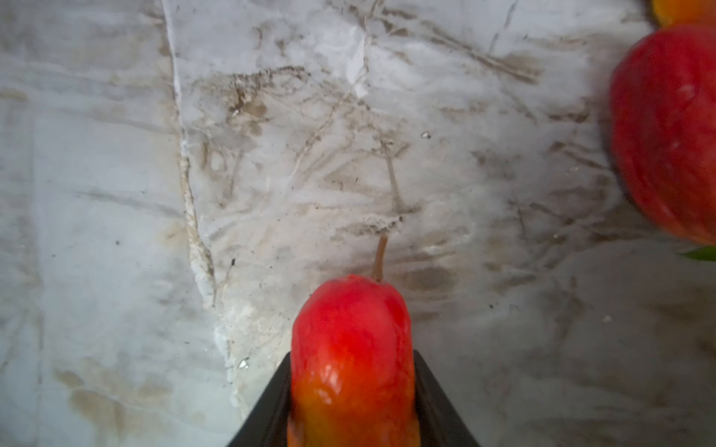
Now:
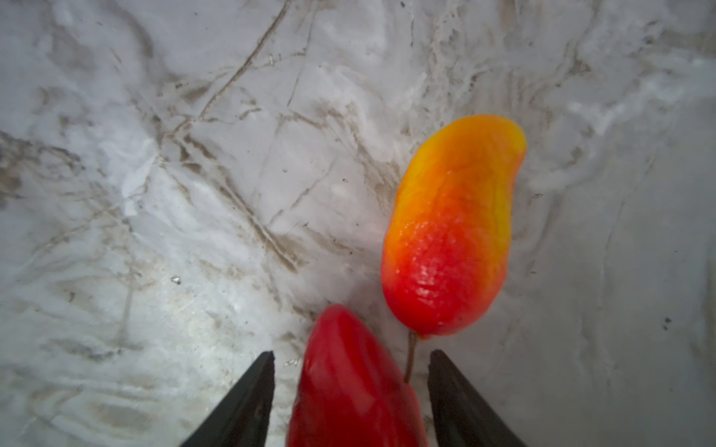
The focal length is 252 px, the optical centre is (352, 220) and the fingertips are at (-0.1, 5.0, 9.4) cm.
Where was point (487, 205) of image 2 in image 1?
out of view
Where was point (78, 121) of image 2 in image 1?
[291, 39]
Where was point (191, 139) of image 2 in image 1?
[388, 11]
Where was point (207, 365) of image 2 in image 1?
[489, 203]
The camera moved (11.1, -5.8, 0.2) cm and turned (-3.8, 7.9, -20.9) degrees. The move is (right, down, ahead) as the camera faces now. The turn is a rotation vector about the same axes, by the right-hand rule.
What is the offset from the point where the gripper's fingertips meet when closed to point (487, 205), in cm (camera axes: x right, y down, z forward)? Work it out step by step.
In image 1: out of view, so can't triangulate
Estimated depth: about 8.4 cm
Right of the camera = (x - centre x) * depth / focal length = (487 - 352) * 8.4 / 252 = 4.5 cm
Down from the camera = (y - centre y) * depth / focal length = (205 - 220) * 8.4 / 252 = -0.5 cm
Offset = (right, down, depth) - fingertips = (4.5, -0.5, 8.4) - (-0.1, 5.0, 9.4) = (4.6, -5.5, -1.0) cm
Is that point where the fingertips would close? no
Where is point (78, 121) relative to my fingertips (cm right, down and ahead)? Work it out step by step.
In image 1: (291, 39)
Lens distortion: small
With the camera's turn undone = (291, 39) rotated by (3.8, -7.9, 20.9) degrees = (328, -10)
Parallax in x = 328 - 78 = 250 px
Pixels from centre = 328 - 352 = -24 px
Depth = (focal length * move right - pixels from centre * move ahead) / parallax = (252 * 11.1 - (-24) * 0.2) / 250 = (2797.2 - (-4.8)) / 250 = 2802 / 250 = 11.2 cm
Right of the camera: about -12.3 cm
Down from the camera: about -4.1 cm
Offset = (right, down, depth) - fingertips = (-12.3, -4.1, 11.2) - (-0.1, 5.0, 9.4) = (-12.2, -9.1, 1.8) cm
Is that point where the fingertips would close? no
